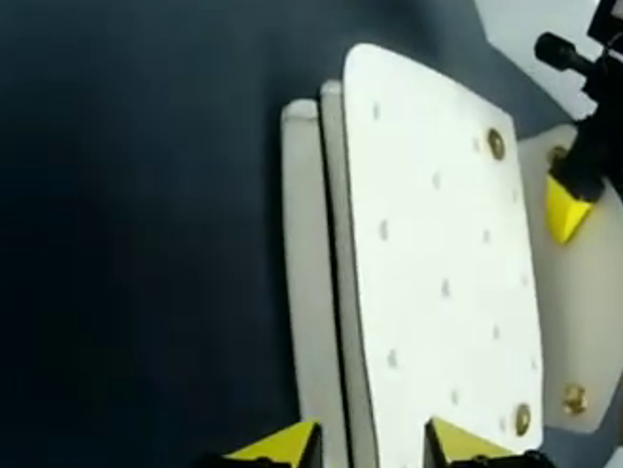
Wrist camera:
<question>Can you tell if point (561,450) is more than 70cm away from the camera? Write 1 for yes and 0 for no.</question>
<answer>0</answer>
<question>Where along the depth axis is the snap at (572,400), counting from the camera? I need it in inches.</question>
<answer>7.3in</answer>
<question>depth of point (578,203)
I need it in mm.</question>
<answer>188mm</answer>
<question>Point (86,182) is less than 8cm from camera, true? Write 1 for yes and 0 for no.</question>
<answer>0</answer>
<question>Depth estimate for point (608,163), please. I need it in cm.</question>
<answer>17.2cm</answer>
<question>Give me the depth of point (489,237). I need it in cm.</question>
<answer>17.9cm</answer>
